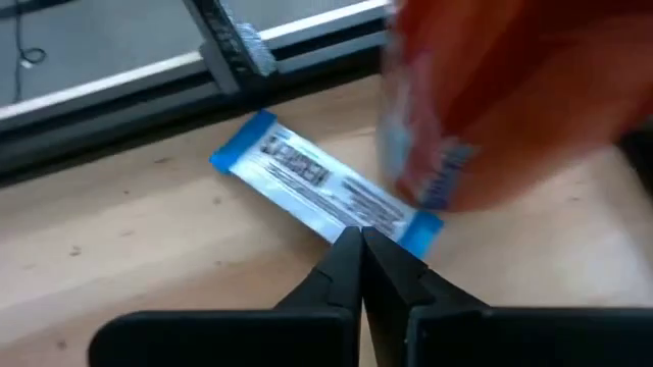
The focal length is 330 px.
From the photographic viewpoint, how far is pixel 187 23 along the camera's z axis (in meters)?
0.173

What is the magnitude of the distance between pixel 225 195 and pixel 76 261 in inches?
2.68

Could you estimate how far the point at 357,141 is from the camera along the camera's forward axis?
0.145 m

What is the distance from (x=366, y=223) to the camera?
4.88 inches

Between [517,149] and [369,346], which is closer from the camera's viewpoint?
[517,149]

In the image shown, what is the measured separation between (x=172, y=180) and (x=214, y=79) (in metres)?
0.048

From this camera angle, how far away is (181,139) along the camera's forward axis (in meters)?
0.152

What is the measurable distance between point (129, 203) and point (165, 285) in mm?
41

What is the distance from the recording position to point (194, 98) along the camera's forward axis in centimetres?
14.2

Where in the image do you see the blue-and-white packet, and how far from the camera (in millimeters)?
[324, 192], 129 millimeters

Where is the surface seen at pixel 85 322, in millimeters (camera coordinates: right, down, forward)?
(-99, 55, 130)

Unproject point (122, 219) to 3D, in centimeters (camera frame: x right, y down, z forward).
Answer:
(-9.1, 1.6, 14.2)

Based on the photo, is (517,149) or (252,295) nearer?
(517,149)

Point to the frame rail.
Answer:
(230, 46)

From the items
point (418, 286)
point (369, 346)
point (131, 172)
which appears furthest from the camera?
point (131, 172)

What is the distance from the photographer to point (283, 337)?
0.035 m

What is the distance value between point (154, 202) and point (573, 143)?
0.150 m

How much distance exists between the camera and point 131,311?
0.429 ft

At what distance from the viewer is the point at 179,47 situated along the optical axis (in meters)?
0.168
